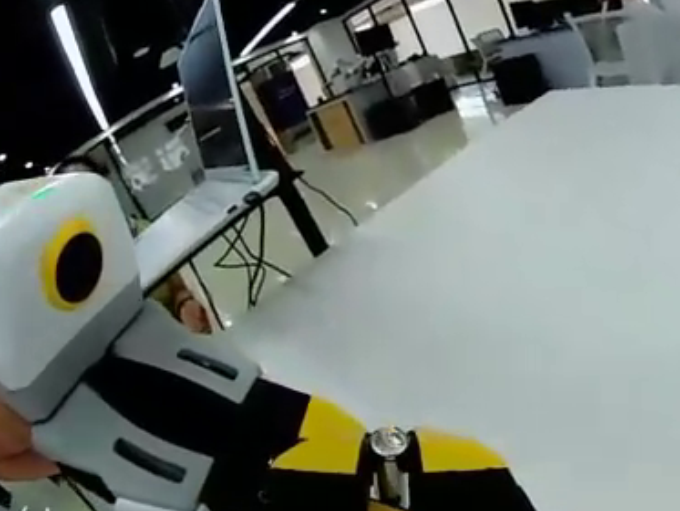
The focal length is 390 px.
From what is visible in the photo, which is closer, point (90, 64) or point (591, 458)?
point (591, 458)

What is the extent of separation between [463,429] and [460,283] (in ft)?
0.54

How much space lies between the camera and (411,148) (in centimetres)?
389.3

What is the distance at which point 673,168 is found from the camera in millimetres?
332

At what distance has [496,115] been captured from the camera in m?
3.72

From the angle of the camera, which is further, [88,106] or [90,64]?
[88,106]

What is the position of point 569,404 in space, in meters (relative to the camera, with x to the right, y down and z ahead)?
(0.141, 0.093, 0.197)

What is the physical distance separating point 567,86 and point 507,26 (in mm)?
1991

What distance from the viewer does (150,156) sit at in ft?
17.61

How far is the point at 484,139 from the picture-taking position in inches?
28.30

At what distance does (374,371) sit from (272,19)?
6.24 meters

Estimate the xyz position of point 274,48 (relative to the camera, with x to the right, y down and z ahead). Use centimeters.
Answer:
(-110.2, -323.5, 540.8)

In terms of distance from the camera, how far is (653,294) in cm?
22.4

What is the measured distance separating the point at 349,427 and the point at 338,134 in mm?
5427

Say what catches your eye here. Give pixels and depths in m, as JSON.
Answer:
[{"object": "metal pin", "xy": [385, 449], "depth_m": 0.099}]

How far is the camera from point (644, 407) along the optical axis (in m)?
0.16

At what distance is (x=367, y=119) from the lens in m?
4.93

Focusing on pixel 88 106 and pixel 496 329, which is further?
pixel 88 106
